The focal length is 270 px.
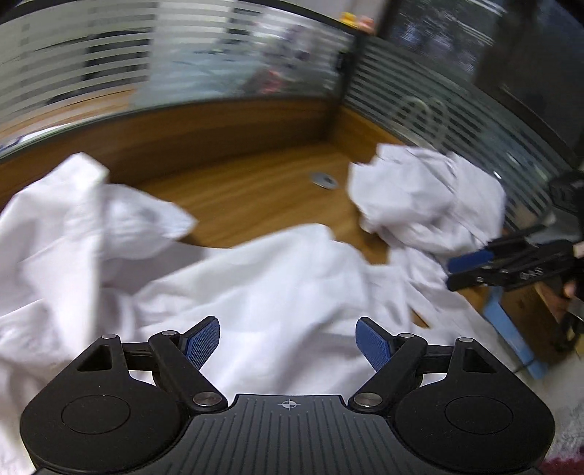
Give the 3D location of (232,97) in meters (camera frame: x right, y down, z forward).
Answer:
(-0.124, -0.311, 0.484)

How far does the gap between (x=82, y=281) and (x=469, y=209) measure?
0.635 meters

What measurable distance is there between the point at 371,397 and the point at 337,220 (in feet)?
1.564

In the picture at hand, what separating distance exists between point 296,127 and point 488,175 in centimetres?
50.1

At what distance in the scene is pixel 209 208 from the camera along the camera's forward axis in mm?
453

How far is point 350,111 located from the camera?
2.272 feet

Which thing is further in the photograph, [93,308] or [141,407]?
[93,308]

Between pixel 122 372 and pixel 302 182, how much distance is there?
56.2 cm

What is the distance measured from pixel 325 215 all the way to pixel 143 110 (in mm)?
395

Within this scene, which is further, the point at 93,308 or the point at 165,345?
the point at 93,308

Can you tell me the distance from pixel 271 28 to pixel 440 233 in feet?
1.804

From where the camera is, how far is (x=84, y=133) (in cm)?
30.5

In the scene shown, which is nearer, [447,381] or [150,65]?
[447,381]

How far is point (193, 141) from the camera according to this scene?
492 mm

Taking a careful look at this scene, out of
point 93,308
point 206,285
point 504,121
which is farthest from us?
point 504,121

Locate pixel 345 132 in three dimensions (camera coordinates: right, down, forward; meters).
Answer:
(0.153, -0.341, 0.733)

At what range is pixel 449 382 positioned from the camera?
0.067 metres

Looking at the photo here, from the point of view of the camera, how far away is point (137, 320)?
261mm

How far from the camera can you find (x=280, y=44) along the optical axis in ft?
1.537

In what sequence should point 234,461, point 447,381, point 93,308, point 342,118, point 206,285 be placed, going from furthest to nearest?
point 342,118 → point 206,285 → point 93,308 → point 447,381 → point 234,461

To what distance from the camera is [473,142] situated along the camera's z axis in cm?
52.1

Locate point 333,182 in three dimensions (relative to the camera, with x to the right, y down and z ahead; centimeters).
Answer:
(9.6, -16.0, 63.0)

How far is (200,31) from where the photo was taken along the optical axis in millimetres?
348
